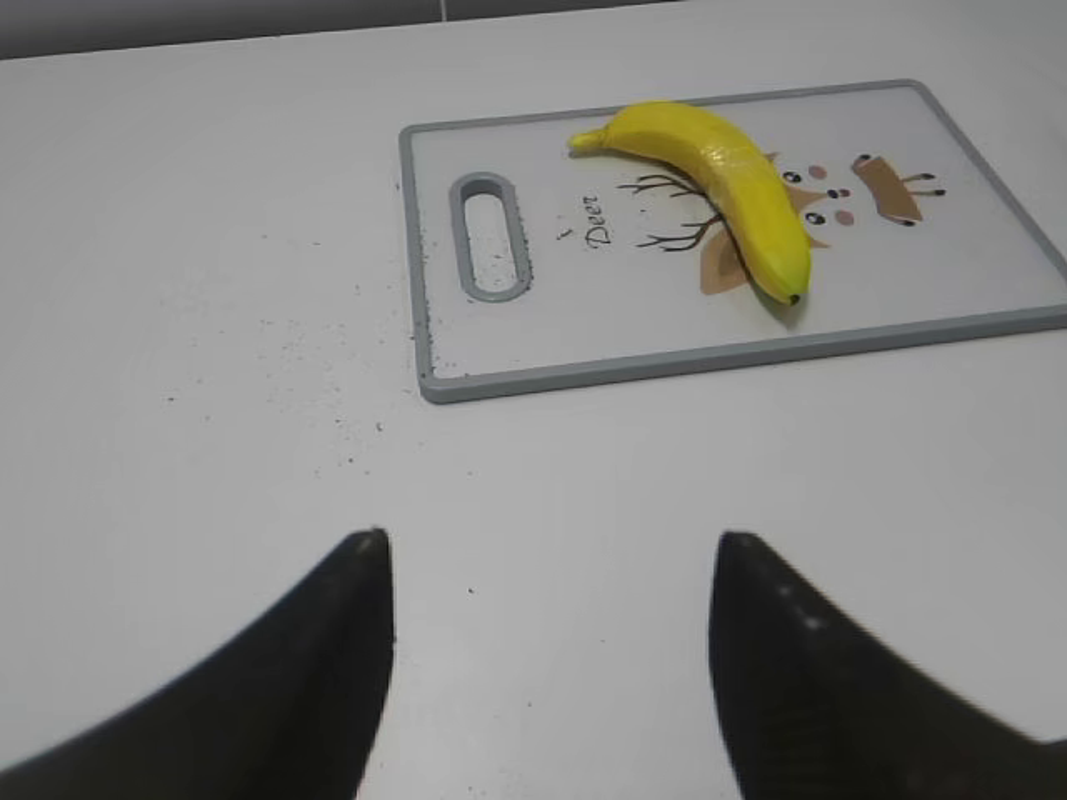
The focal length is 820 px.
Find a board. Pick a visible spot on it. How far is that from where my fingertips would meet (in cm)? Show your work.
Where the fingertips would meet: pixel (552, 597), depth ≈ 12.0 cm
Board: pixel (551, 359), depth ≈ 42.1 cm
Forward = object depth - fingertip depth = 42.1 - 12.0 = 30.1 cm
Right of the fingertips ≈ 0.5 cm
Down from the fingertips ≈ -4.1 cm
Straight-line distance = sqrt(forward^2 + right^2 + down^2) = sqrt(30.1^2 + 0.5^2 + (-4.1)^2) = 30.4 cm
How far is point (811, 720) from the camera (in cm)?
8.2
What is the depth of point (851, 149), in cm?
51.7
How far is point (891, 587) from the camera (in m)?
0.343
